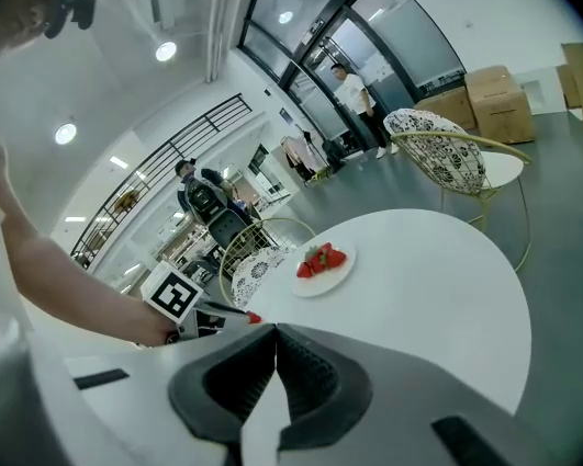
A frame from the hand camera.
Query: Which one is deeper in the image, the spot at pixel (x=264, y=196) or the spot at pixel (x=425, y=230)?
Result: the spot at pixel (x=264, y=196)
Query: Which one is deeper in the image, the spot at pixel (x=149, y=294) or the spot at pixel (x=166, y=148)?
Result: the spot at pixel (x=166, y=148)
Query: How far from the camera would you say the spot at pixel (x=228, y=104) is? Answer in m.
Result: 4.18 m
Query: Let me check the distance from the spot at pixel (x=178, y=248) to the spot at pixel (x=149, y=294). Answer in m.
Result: 4.66 m
